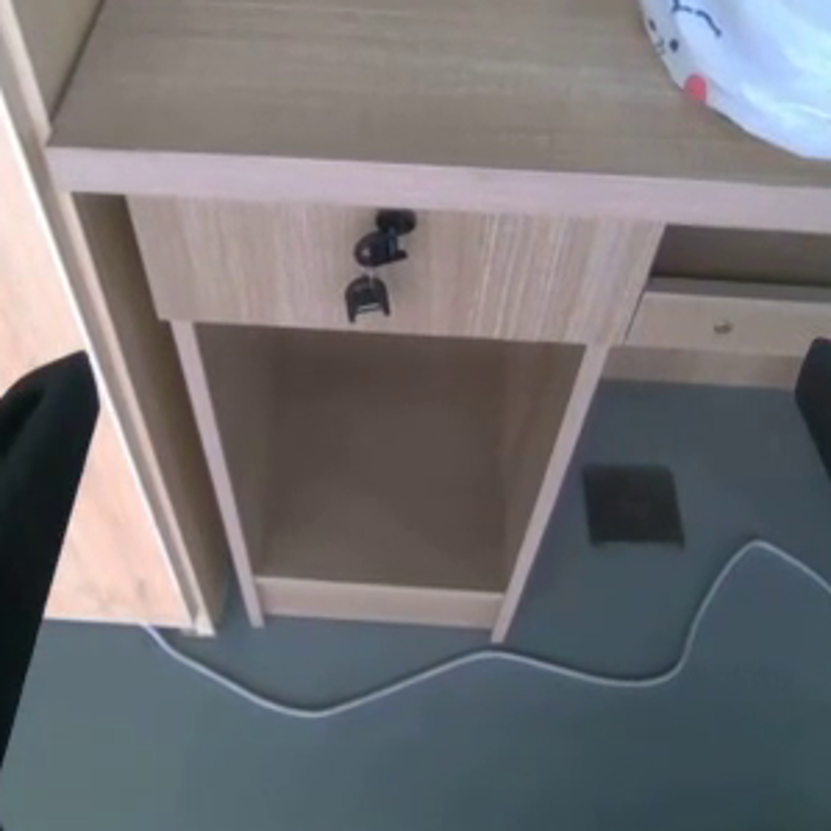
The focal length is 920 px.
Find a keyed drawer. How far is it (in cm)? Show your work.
Position in the image: (504, 276)
Edges: (145, 258), (639, 284)
Size in pixels = sqrt((639 - 145)**2 + (284 - 258)**2) = 495 px
Actual size ~ 27.1 cm
Depth = focal length * actual size / size in pixels = 920 * 27.1 / 495 = 50.4 cm
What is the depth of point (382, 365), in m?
1.076
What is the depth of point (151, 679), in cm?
97.9
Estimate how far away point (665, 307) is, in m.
0.517
